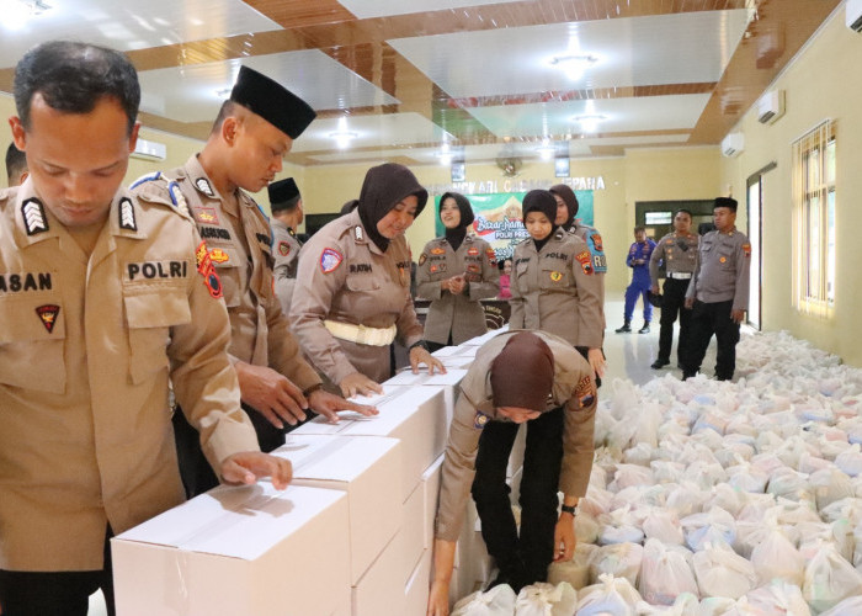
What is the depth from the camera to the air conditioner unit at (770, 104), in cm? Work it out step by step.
Opposite edges: (770, 90), (770, 123)
True span across the view: about 32.9 cm
Span in the image = 123 - 90 = 33 px
Focal length: about 680 px
Depth = focal length * true span / span in the image = 680 * 32.9 / 33 = 677.9 cm
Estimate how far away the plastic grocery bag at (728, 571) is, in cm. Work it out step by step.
Opposite edges: (693, 571), (754, 571)
True span across the view: about 16.9 cm
Span in the image = 754 - 693 = 61 px
Depth = focal length * true span / span in the image = 680 * 16.9 / 61 = 188.4 cm
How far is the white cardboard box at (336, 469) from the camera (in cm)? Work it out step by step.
Opposite edges: (351, 436), (351, 584)
True span across the view: about 27.5 cm
Span in the image = 584 - 436 = 148 px
Depth = focal length * true span / span in the image = 680 * 27.5 / 148 = 126.4 cm
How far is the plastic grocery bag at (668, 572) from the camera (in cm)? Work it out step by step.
Opposite edges: (658, 539), (658, 604)
True span across the view: about 18.2 cm
Span in the image = 604 - 539 = 65 px
Depth = focal length * true span / span in the image = 680 * 18.2 / 65 = 190.4 cm
